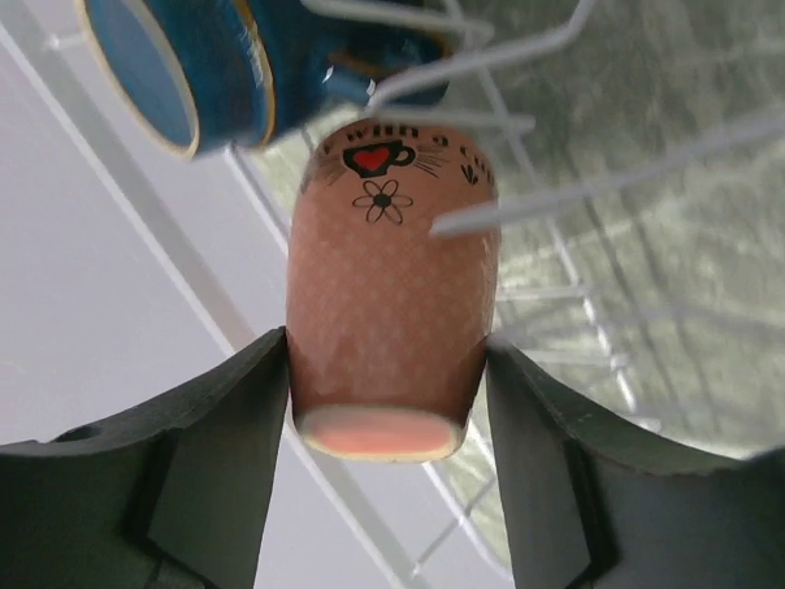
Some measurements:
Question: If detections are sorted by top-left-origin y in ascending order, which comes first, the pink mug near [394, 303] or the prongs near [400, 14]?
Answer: the prongs

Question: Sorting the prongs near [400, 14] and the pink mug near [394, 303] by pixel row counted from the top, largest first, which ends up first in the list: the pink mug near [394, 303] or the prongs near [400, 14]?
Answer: the pink mug

